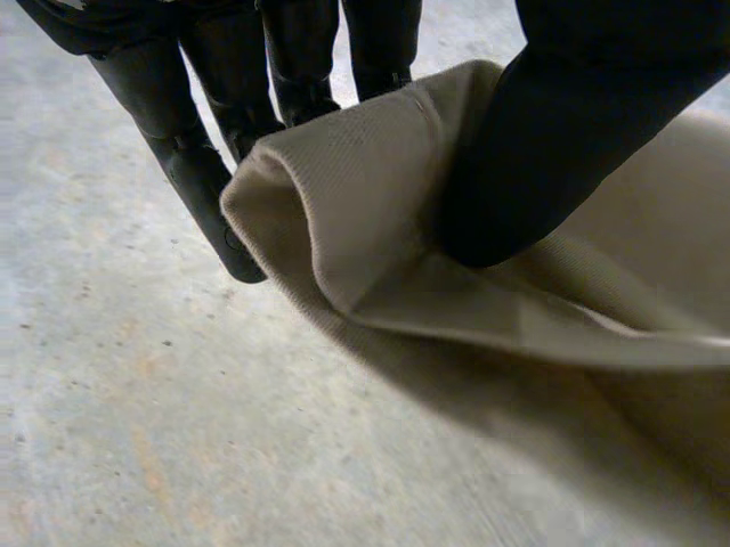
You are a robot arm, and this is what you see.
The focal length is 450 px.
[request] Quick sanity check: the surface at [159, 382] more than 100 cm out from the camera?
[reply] no
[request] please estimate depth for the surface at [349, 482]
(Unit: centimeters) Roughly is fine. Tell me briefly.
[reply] It's roughly 57 cm from the lens.
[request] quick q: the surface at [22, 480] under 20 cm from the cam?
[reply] no
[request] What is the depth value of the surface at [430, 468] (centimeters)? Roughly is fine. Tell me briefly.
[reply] Looks like 59 cm.
